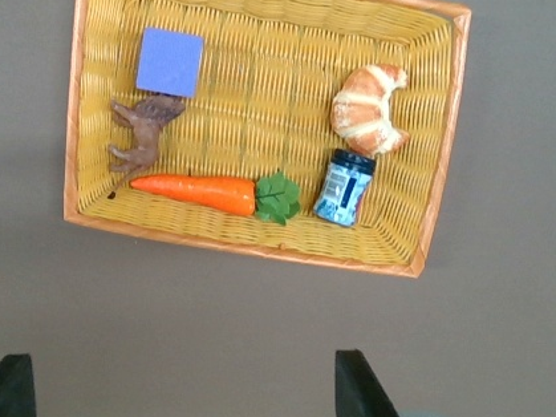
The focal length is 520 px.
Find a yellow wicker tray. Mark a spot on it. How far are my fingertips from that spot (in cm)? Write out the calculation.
Where the fingertips would meet: pixel (186, 359), depth: about 16.4 cm
Yellow wicker tray: pixel (284, 36), depth: about 57.0 cm
Forward = object depth - fingertip depth = 57.0 - 16.4 = 40.6 cm
Right of the fingertips: about 8.2 cm
Down from the fingertips: about -21.0 cm
Distance = sqrt(forward^2 + right^2 + down^2) = sqrt(40.6^2 + 8.2^2 + (-21.0)^2) = 46.4 cm
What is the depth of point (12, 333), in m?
0.634
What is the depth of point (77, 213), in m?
0.544
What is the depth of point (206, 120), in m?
0.588
